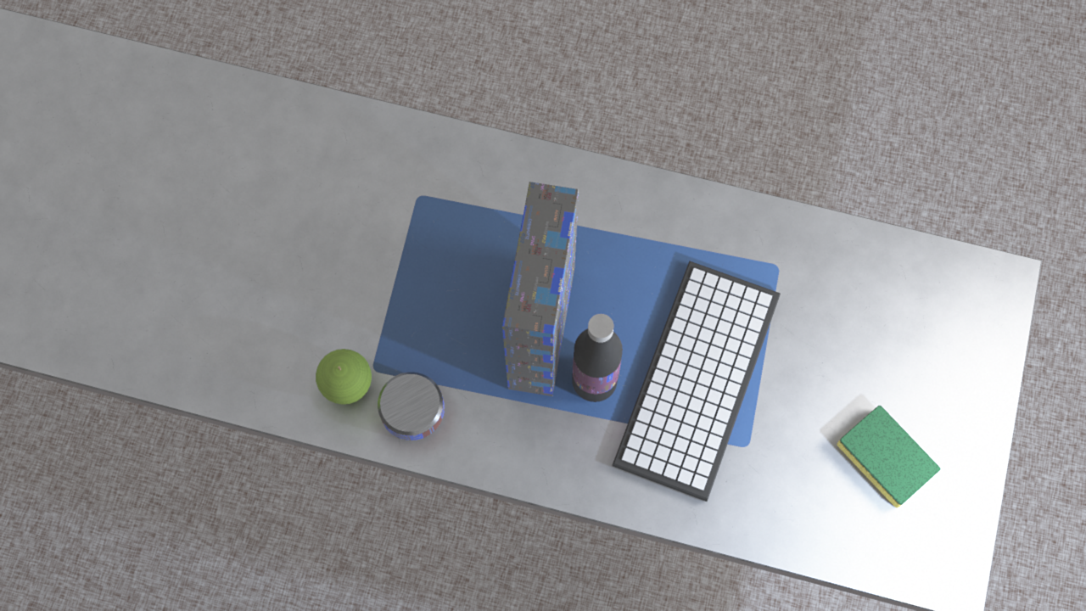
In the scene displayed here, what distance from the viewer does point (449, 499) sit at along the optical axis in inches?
107.99

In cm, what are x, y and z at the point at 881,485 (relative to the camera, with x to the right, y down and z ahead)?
(43.2, 23.0, 182.7)

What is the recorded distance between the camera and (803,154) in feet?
9.77

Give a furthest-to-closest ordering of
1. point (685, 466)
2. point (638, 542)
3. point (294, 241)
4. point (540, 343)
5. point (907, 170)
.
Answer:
point (907, 170), point (638, 542), point (294, 241), point (685, 466), point (540, 343)

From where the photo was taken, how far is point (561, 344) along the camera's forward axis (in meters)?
1.90

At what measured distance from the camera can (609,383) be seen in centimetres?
182.2

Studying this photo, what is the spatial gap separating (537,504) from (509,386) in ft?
0.52

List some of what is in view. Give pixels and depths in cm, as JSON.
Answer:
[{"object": "can", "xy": [411, 406], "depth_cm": 185.0}, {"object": "box", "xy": [540, 288], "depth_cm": 165.3}]

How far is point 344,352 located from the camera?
1.85 metres

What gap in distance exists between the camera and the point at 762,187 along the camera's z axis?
2952 millimetres

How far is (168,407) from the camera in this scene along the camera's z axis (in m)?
1.89

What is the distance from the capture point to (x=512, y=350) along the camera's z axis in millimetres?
1722

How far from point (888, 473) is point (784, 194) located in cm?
120.4

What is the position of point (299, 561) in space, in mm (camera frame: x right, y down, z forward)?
(-461, 483, 2705)

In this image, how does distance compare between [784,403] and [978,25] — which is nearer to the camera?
[784,403]

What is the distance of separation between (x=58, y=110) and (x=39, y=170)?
0.09 m

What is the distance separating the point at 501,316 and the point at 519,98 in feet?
3.89
